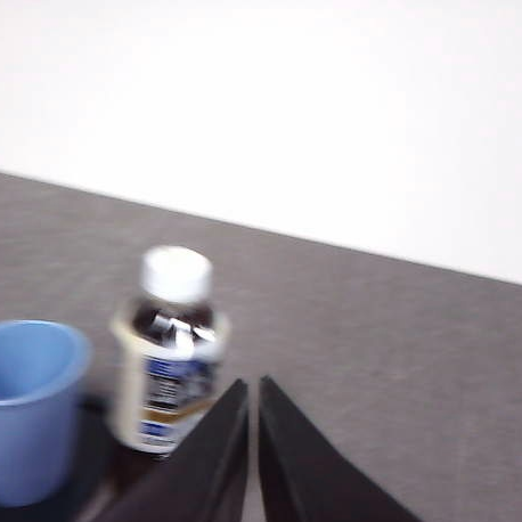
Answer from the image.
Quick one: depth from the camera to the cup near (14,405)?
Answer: Roughly 29.6 centimeters from the viewpoint.
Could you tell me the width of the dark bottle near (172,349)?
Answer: Around 5.7 centimeters across.
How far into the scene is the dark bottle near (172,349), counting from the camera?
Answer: About 26.4 centimeters from the camera.
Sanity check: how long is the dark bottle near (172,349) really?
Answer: Somewhere around 11.8 centimeters.
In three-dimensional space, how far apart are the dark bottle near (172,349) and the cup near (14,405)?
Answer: Approximately 10.7 centimeters.
